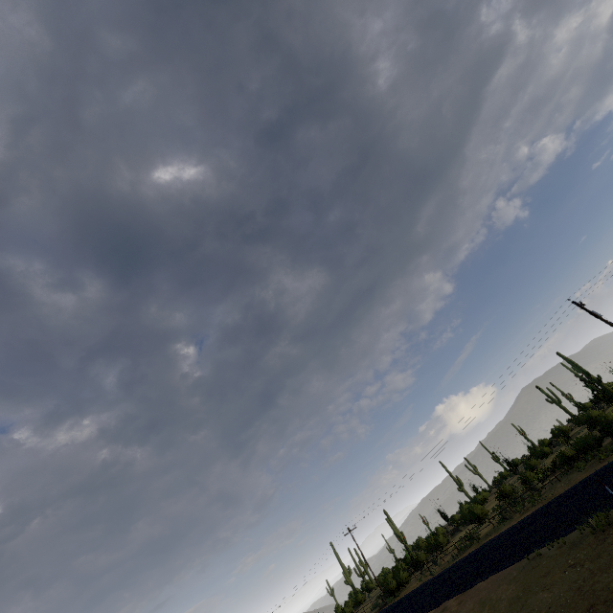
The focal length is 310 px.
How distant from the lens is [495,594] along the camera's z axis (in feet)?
46.5

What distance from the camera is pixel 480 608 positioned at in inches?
557

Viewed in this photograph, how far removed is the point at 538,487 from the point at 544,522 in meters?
11.8

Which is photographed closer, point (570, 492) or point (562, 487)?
point (570, 492)

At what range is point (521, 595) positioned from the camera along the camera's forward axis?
40.5 feet

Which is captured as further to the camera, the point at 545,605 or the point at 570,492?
the point at 570,492

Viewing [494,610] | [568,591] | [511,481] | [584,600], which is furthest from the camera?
[511,481]

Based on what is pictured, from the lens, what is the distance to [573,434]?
45.0 m

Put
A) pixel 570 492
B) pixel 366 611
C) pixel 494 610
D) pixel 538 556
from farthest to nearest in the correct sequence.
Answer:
pixel 366 611
pixel 570 492
pixel 538 556
pixel 494 610

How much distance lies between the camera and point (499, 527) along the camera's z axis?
2614 cm

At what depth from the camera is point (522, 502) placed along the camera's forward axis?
85.9 feet

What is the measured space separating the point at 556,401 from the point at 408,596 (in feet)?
139

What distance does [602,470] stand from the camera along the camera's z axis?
18.5 metres

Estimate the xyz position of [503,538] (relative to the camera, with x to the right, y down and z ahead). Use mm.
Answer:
(13877, 16376, 21609)

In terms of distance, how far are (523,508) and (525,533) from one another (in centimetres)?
798

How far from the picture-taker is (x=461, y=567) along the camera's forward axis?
2342 cm

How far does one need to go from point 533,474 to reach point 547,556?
23332 mm

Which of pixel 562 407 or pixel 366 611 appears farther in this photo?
pixel 562 407

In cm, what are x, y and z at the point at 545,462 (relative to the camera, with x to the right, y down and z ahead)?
(3192, 2079, 4094)

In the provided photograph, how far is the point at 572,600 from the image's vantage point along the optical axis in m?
9.63

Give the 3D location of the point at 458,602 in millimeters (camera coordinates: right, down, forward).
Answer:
(8397, 16397, 16953)

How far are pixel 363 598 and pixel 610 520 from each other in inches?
2338

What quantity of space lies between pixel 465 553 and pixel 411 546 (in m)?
65.3
